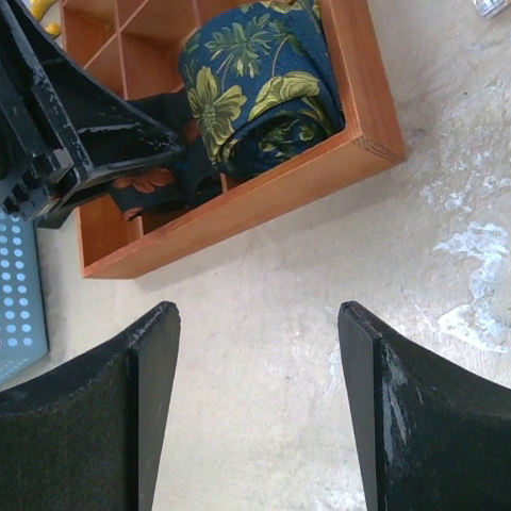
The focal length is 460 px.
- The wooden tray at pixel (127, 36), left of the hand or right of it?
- left
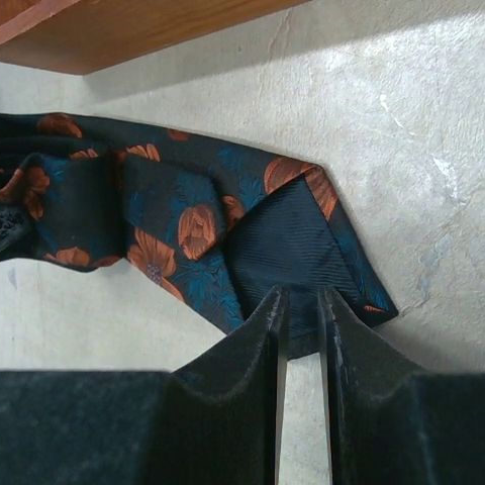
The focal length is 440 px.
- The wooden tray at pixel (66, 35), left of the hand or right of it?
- left
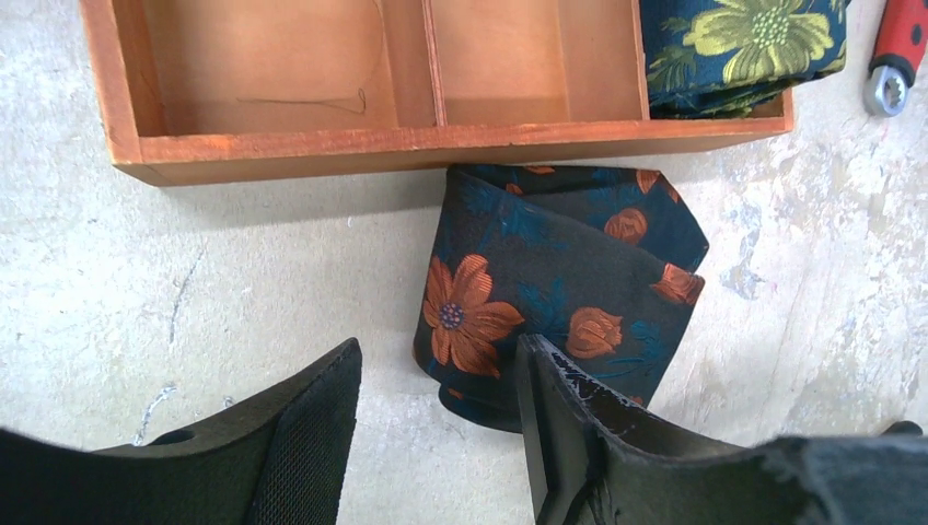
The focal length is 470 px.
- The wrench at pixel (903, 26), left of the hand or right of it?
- right
